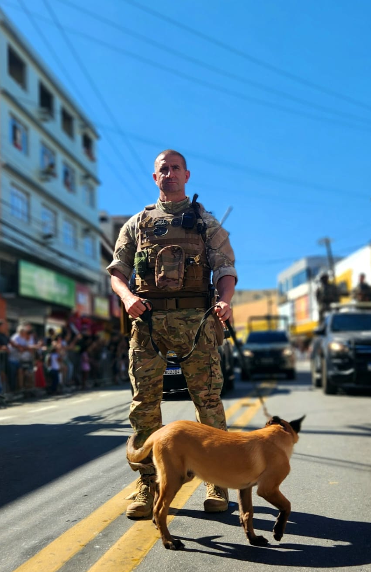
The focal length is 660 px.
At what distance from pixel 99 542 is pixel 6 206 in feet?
82.3

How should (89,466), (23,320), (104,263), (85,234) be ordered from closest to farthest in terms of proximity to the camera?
(89,466) < (23,320) < (85,234) < (104,263)

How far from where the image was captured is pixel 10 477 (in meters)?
3.89

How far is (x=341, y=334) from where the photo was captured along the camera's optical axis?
13627mm

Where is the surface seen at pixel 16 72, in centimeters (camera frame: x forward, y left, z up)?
(2919, 757, 956)

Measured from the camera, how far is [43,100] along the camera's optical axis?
32.9 metres

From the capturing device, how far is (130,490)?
420 cm

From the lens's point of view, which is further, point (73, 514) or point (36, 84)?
point (36, 84)

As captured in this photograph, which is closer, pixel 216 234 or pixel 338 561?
pixel 338 561

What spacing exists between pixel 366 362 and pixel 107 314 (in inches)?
1217

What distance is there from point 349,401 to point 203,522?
8795mm

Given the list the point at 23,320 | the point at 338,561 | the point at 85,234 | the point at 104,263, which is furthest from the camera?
the point at 104,263

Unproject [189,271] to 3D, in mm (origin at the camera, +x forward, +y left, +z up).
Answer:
(3913, -26, 86)

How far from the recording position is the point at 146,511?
370 cm

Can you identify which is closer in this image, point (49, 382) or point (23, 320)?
point (49, 382)

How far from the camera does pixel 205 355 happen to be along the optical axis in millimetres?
3891

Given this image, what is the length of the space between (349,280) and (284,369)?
3629 centimetres

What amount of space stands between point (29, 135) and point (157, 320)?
2777 centimetres

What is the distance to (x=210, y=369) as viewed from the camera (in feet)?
12.8

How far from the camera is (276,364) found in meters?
19.7

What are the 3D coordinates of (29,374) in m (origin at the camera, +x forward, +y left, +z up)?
(10.54, 2.50, -1.41)

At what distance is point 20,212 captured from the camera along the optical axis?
94.2 ft

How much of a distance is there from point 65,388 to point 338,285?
14.9 m
